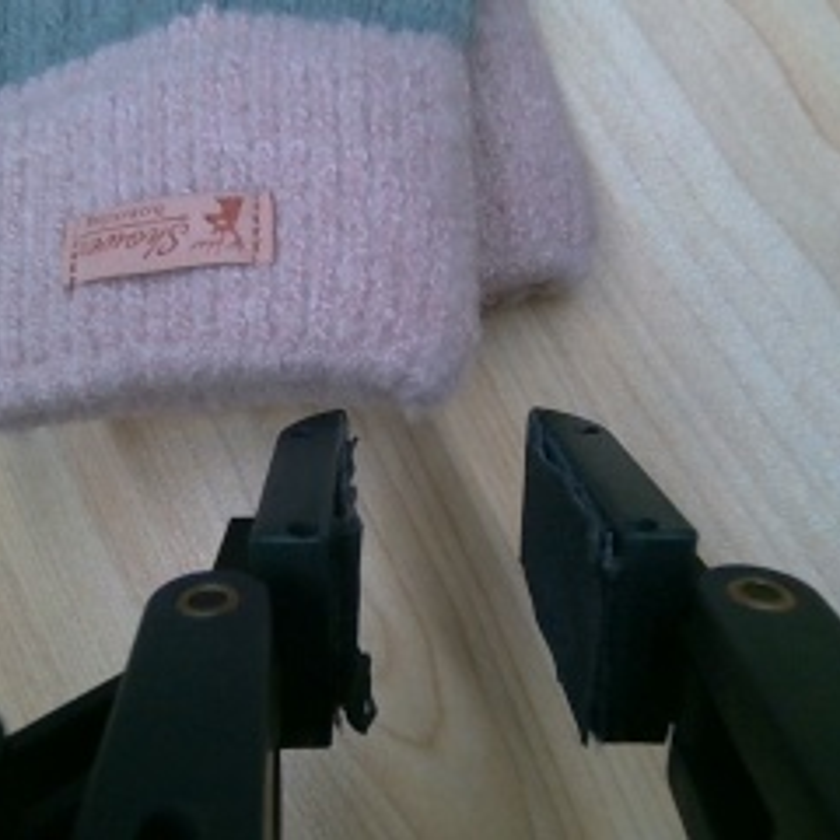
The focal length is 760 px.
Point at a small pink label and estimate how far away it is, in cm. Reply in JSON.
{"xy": [166, 239], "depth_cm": 10.9}
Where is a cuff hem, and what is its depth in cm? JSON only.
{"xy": [211, 372], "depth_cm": 10.8}
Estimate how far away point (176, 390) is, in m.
0.111
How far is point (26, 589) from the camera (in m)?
0.139
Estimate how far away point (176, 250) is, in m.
0.109
